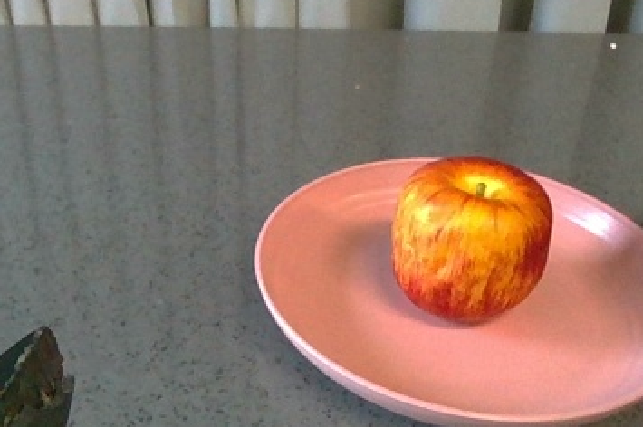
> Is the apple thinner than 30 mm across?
No.
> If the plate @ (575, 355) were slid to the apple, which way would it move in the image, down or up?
up
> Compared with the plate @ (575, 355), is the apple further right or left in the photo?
left
